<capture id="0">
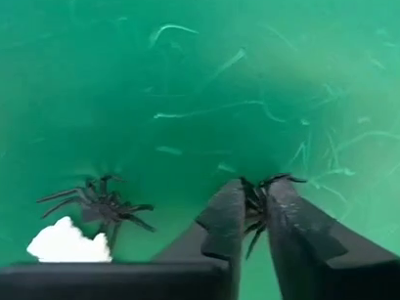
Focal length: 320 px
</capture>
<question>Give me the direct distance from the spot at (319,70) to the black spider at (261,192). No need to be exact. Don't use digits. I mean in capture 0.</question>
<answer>Forty-four millimetres.</answer>
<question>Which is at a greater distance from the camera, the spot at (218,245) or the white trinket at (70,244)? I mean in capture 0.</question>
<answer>The white trinket at (70,244).</answer>
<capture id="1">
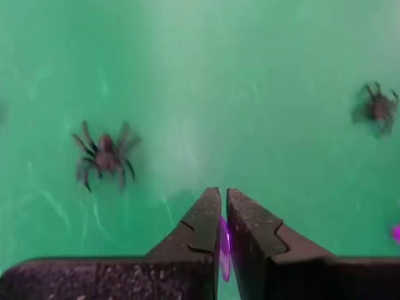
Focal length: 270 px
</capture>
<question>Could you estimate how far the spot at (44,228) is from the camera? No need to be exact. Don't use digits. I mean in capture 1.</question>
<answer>One hundred fourteen millimetres.</answer>
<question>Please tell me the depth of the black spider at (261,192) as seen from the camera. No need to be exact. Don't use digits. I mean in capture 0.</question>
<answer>One hundred seven millimetres.</answer>
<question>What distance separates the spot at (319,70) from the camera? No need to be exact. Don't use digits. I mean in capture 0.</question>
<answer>Ninety-five millimetres.</answer>
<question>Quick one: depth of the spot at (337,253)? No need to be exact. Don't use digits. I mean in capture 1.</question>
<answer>One hundred forty-eight millimetres.</answer>
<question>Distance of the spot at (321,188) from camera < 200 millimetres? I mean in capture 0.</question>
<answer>Yes.</answer>
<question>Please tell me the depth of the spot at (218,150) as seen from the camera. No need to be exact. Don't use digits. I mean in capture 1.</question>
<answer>One hundred thirty-eight millimetres.</answer>
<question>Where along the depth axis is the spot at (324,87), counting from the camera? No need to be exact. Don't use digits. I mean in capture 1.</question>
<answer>One hundred fifty-nine millimetres.</answer>
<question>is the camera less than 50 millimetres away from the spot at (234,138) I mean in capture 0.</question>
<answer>No.</answer>
